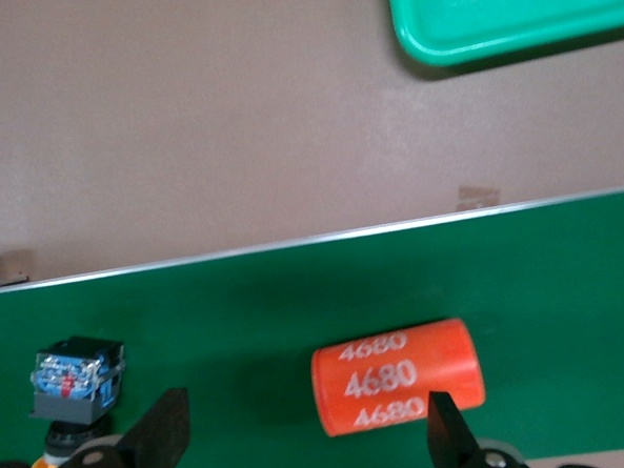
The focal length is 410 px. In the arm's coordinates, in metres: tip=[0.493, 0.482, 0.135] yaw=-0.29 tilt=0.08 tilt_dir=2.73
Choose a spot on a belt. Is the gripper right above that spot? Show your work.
Belt: pixel (284, 347)
Where the gripper would land: (325, 355)
Gap right in the picture ≈ -0.026 m
Gap up in the picture ≈ -0.003 m
Picture right, in the arm's axes = (cos(yaw), sin(yaw)) = (cos(-0.29), sin(-0.29)) = (0.958, -0.286)
Picture up, in the arm's axes = (-sin(yaw), cos(yaw)) = (0.286, 0.958)
Move = gap right * picture right + gap up * picture up = -0.026 * (0.958, -0.286) + (-0.003) * (0.286, 0.958) = (-0.026, 0.005) m
New position = tip + move = (0.493, 0.482) + (-0.026, 0.005) = (0.467, 0.487) m
Length of the move = sqrt((-0.026)^2 + 0.005^2) = 0.026 m
Lined up (within 0.02 m)? 0.026 >= 0.02, so no
